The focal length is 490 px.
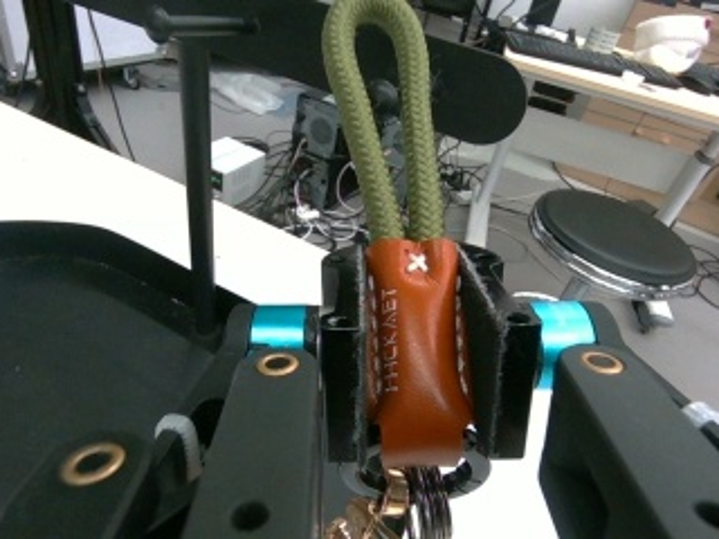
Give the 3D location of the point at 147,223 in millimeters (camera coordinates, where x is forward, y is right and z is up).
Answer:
(383, -168, 36)

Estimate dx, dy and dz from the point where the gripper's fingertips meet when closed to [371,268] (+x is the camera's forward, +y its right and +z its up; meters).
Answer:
(-0.019, -0.006, 0.009)

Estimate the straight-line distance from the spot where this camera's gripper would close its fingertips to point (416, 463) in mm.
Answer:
38

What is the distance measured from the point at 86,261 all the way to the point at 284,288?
0.130 m

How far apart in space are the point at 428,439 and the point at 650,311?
1.614 meters

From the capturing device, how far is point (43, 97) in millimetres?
1201

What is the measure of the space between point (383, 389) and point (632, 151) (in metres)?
1.748

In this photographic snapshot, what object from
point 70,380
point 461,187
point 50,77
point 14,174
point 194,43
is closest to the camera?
point 194,43

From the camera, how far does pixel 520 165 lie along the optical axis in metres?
2.301

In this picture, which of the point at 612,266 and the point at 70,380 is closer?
the point at 70,380

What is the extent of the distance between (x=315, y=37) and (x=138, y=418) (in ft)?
0.631

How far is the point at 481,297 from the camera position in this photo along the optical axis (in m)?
0.083

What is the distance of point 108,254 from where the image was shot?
30.1 cm

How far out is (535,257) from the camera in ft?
5.693

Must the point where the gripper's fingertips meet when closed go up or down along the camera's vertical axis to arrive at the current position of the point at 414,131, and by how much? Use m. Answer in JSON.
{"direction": "up", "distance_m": 0.035}

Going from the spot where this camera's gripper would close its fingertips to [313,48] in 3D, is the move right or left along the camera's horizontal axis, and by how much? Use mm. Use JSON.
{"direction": "left", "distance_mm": 22}

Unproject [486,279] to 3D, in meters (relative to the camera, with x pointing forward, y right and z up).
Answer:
(0.089, 0.023, -0.002)

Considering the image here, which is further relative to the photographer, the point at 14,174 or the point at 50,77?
the point at 50,77

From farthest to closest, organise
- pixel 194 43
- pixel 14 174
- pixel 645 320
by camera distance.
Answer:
pixel 645 320 > pixel 14 174 > pixel 194 43

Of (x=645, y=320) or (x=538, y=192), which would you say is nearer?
(x=645, y=320)

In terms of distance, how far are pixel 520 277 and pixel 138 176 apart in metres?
1.398

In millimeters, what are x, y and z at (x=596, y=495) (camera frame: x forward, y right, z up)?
(61, 30, -28)

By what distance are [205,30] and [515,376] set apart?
0.413 feet

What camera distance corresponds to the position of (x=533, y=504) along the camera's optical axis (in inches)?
9.43

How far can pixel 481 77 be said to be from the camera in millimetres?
129

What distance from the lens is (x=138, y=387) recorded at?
0.813ft

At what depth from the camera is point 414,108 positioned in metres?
0.095
